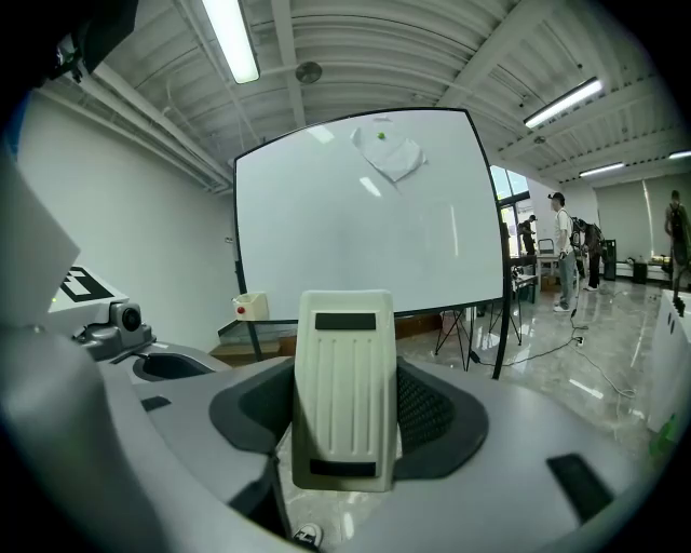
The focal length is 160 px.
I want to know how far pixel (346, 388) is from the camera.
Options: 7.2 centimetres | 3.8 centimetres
7.2 centimetres
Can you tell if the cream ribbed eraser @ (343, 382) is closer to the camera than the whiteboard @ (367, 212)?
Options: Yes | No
Yes
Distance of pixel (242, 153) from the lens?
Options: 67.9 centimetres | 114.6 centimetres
67.9 centimetres
